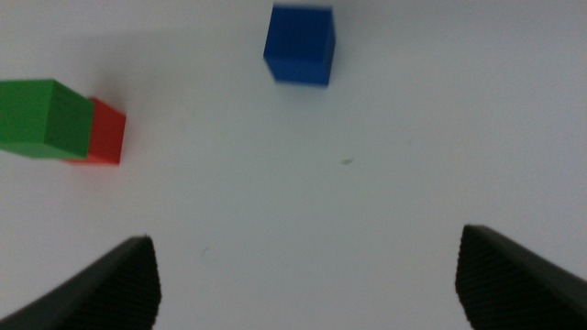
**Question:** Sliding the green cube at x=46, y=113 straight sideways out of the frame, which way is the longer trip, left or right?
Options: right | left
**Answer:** right

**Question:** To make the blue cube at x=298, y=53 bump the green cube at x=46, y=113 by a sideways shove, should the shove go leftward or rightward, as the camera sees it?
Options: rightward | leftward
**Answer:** leftward

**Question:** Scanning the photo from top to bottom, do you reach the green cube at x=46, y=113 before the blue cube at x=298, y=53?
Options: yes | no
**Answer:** no

